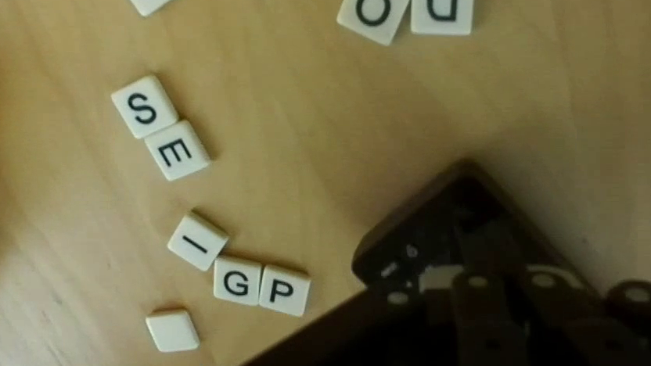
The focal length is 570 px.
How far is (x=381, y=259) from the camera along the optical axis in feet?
0.612

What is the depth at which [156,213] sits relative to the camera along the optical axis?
0.231 meters

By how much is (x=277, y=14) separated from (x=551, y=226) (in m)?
0.117

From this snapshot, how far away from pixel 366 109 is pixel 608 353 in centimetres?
12.0

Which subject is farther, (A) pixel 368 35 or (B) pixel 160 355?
(B) pixel 160 355

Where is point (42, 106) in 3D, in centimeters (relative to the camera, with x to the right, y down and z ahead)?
(-10.5, -2.8, 22.5)

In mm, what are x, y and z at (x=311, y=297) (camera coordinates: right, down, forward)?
(-5, 46, 229)

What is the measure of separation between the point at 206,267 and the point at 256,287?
0.021 meters

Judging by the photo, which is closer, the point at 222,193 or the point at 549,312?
the point at 549,312

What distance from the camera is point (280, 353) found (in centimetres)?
10.4

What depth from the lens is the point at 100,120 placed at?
8.70 inches

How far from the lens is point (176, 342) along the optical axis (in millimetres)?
252

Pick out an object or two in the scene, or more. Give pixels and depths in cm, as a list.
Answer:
- scattered letter tiles (238, 281): 23.1 cm

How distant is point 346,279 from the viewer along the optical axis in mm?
222

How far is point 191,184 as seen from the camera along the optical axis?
222 millimetres

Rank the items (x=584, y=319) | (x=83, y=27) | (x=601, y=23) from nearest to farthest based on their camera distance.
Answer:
(x=584, y=319) < (x=601, y=23) < (x=83, y=27)

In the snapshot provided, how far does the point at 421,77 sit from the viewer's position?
0.605 feet
